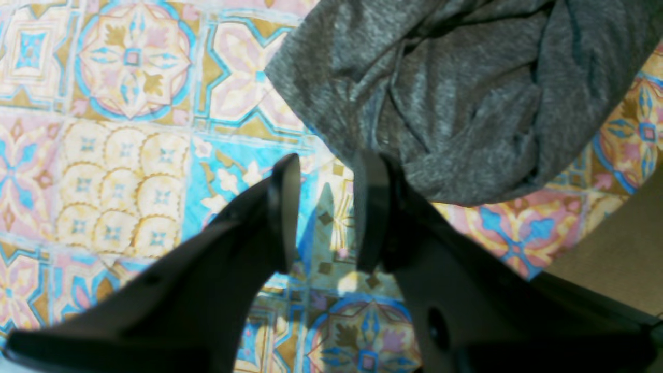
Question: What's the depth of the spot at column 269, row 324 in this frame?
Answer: Around 18.9 centimeters.

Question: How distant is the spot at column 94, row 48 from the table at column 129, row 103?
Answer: They're about 4.7 centimeters apart.

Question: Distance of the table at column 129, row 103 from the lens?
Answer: About 19.1 centimeters from the camera.

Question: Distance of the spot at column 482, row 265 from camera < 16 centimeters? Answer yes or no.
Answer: yes

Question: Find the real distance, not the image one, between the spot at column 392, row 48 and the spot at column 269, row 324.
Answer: It's about 19.6 centimeters.

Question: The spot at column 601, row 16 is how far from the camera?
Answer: That's 17.0 centimeters.

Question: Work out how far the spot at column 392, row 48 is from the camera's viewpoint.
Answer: That's 17.4 centimeters.

